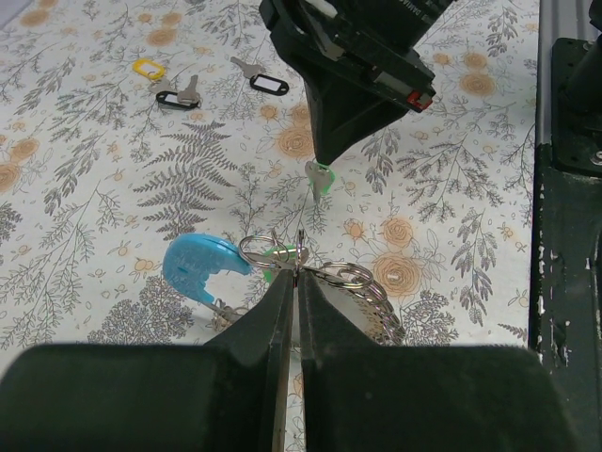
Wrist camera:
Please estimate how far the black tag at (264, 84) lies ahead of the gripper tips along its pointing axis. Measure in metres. 0.319 m.
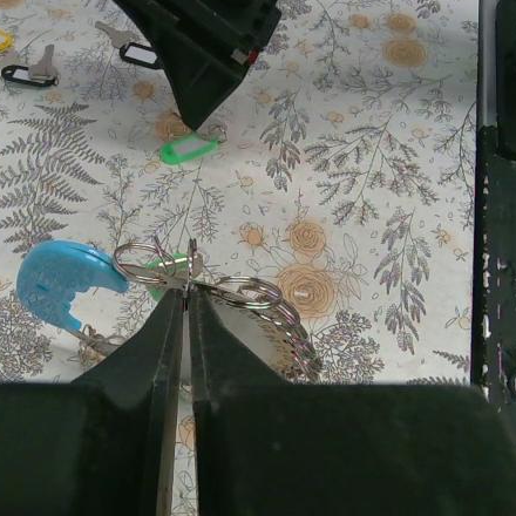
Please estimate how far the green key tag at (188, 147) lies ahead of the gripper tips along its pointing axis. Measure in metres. 0.212 m.
